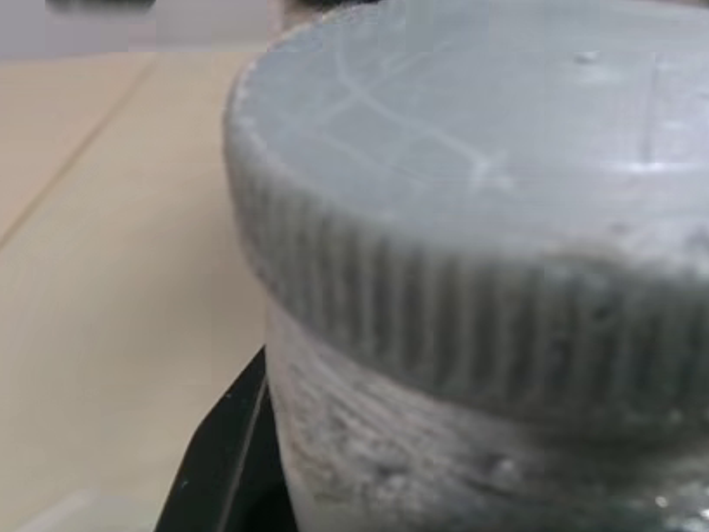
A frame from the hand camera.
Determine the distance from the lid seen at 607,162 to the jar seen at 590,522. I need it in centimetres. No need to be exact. Approximately 3cm.
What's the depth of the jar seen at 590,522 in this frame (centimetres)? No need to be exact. Looks like 5cm.
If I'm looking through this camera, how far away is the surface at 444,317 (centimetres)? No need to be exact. Around 5cm.
